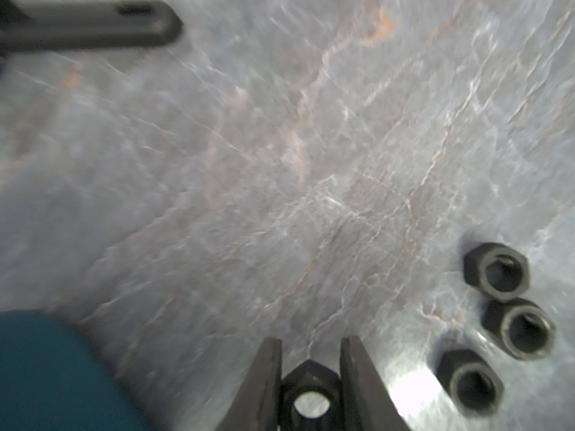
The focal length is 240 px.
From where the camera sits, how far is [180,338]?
131 mm

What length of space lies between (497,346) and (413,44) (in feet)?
0.468

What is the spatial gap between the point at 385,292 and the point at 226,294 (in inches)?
3.12

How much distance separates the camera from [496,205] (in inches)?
4.21

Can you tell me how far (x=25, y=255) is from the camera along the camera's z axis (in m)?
0.151

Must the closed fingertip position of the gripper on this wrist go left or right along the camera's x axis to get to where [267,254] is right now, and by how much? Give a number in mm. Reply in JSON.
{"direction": "left", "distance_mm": 18}

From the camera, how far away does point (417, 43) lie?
11.9cm

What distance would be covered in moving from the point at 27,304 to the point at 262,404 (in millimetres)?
161

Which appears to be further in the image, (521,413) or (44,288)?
(44,288)

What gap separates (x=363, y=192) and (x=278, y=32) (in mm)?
95

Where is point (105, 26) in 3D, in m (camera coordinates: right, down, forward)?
(-0.097, -0.095, 0.136)

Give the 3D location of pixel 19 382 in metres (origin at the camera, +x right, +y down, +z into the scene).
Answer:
(-0.100, 0.058, 0.100)

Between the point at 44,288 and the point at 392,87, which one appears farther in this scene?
the point at 44,288

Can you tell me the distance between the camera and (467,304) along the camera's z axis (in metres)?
0.107

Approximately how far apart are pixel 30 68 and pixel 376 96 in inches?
8.19

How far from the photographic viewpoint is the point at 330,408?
0.258ft

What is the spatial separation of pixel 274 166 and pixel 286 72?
49 mm

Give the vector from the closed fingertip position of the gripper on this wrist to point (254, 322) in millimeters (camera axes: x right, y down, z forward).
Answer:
(-24, 1, 29)

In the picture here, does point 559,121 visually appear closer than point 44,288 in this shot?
Yes

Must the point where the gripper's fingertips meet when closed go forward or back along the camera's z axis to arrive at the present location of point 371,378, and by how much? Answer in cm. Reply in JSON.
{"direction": "back", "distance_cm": 3.3}

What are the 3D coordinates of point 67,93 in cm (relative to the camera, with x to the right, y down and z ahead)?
(-13.0, -6.8, 15.4)

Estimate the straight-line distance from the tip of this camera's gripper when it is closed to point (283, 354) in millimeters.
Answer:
30

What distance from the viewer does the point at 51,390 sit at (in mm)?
105

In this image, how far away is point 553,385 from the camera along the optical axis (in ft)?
0.323

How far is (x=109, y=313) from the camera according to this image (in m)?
0.139
